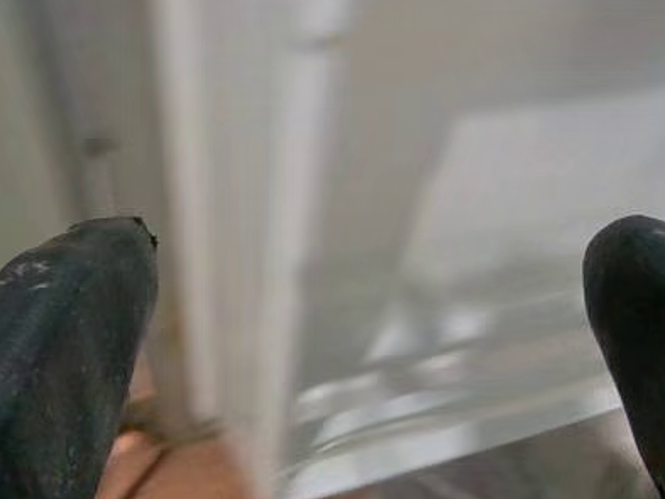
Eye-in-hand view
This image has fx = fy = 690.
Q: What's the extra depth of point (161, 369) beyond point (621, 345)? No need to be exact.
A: Something like 365 millimetres.
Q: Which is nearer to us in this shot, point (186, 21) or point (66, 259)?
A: Going with point (66, 259).
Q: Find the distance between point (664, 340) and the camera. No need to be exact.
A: Approximately 81 millimetres.
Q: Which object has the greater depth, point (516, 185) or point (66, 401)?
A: Point (516, 185) is further away.
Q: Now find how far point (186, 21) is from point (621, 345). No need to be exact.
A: My estimate is 194 millimetres.
